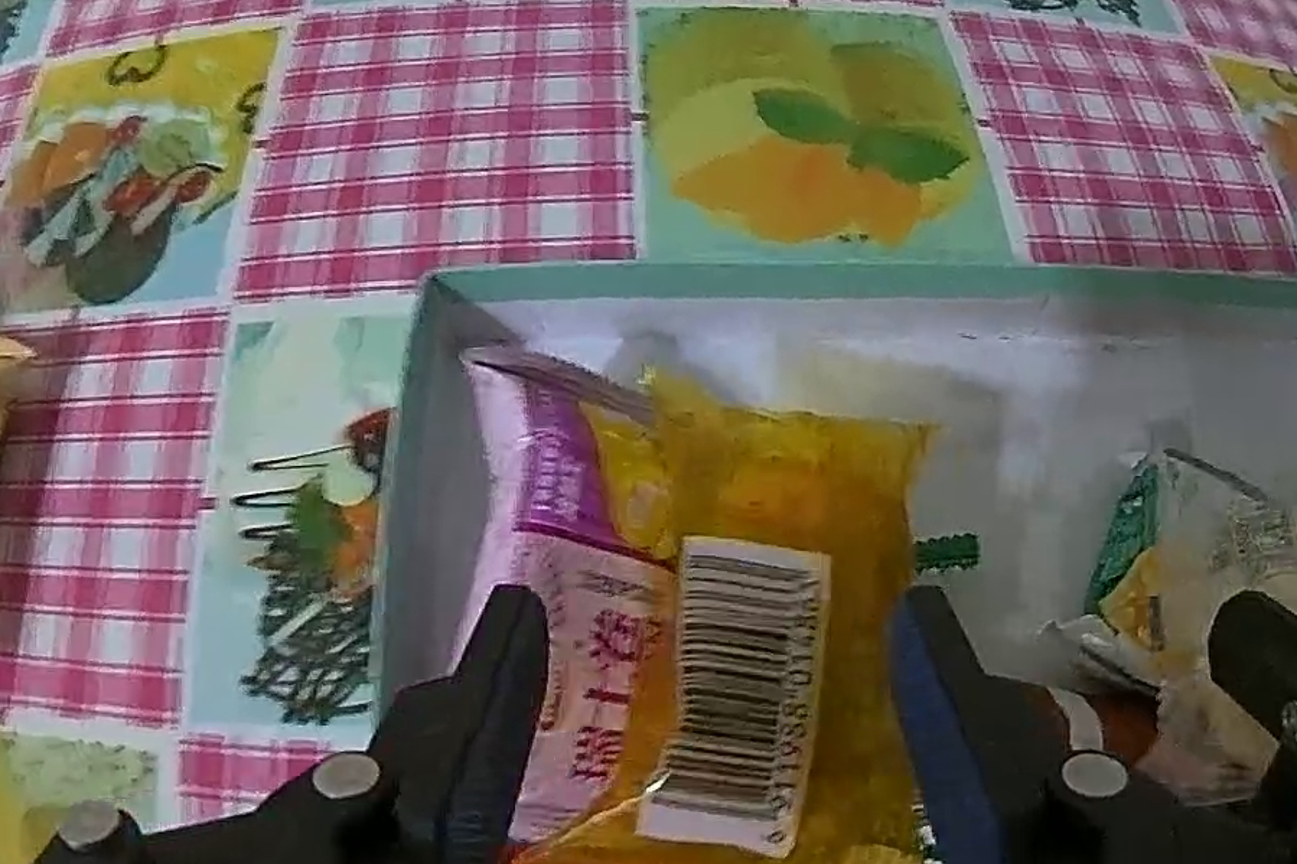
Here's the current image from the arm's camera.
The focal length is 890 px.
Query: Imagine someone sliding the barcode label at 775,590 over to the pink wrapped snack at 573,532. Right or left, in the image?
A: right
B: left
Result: B
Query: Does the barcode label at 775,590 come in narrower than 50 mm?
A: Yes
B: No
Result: A
